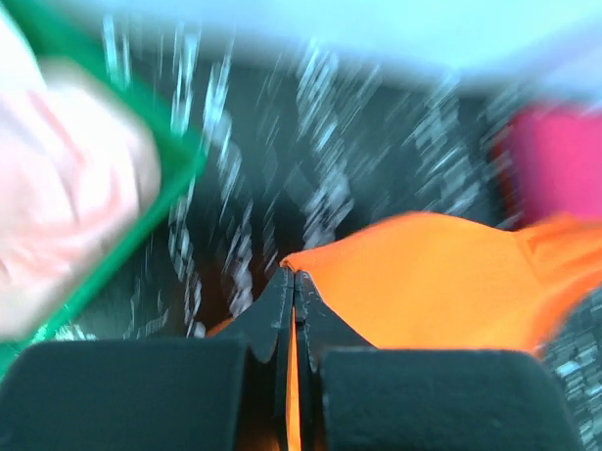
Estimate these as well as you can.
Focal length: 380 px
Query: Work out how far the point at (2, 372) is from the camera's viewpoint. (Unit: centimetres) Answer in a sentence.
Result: The point at (2, 372) lies at roughly 33.4 centimetres from the camera.
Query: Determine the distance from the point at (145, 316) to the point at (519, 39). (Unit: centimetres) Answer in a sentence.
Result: Going straight from the point at (145, 316) to the point at (519, 39) covers 57.3 centimetres.
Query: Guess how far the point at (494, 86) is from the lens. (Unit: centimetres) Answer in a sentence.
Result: The point at (494, 86) lies at roughly 63.1 centimetres from the camera.
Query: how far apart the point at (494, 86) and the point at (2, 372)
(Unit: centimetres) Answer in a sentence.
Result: In the real scene, the point at (494, 86) and the point at (2, 372) are separated by 75.1 centimetres, point to point.
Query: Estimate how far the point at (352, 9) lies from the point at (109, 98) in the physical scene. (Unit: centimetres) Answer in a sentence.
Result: Measured in 3D, the distance from the point at (109, 98) to the point at (352, 9) is 27.2 centimetres.
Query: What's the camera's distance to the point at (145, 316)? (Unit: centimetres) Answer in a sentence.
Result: The scene depth at the point at (145, 316) is 39.4 centimetres.
